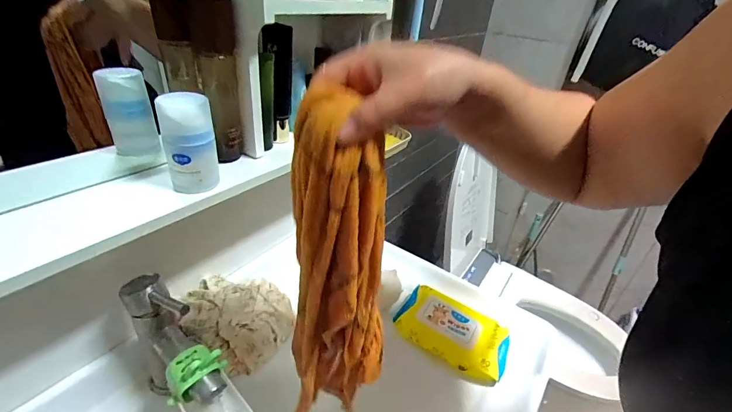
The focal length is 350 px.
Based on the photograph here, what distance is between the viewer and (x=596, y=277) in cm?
142.0

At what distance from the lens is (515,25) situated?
3.346 ft

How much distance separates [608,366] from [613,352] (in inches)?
2.24

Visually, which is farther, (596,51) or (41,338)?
(596,51)

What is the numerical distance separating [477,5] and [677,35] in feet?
2.086

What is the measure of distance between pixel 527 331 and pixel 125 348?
1019mm

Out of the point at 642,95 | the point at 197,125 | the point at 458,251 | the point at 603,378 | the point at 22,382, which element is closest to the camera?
the point at 642,95

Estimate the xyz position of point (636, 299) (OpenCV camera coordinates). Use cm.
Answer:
(113.5, 39.3, 146.5)

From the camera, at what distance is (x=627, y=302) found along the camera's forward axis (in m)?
1.467

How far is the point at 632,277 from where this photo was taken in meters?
1.403

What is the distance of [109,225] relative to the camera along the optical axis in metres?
0.392

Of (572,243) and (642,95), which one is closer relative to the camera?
(642,95)

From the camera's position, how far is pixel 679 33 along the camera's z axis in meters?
1.047

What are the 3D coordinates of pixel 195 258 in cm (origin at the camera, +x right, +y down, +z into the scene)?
(-24.5, 7.6, 50.2)

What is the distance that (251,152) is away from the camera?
1.456 feet

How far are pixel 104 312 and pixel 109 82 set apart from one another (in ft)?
0.906

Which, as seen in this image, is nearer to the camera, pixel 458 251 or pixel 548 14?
pixel 548 14

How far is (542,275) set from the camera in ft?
5.372

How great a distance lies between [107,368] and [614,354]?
122.9 centimetres

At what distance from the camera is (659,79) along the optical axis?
0.804 feet

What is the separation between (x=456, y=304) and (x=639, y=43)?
1.074 meters

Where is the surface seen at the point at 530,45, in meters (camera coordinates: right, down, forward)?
(0.491, -0.477, 1.043)

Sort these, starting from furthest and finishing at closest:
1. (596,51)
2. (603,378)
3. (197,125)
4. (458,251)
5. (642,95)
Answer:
(458,251), (596,51), (603,378), (197,125), (642,95)
